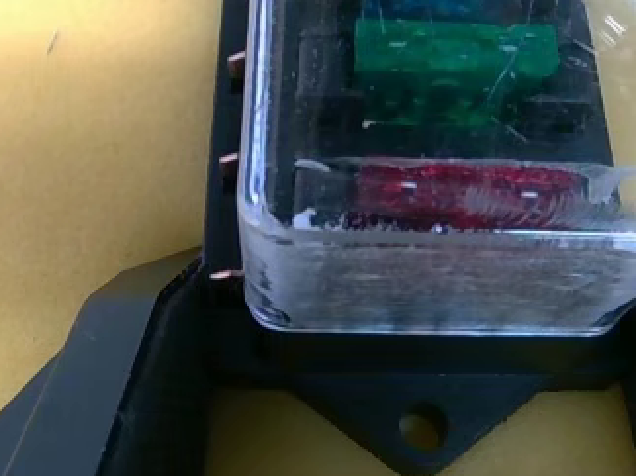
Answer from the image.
Query: Report the longest visible dimension of the green fuse at (423, 73). Measure in centimetres. Just the number.
Result: 1.9
Query: Estimate the camera's range to the green fuse at (423, 73). Measure in centimetres. Just the number.
Result: 7.8
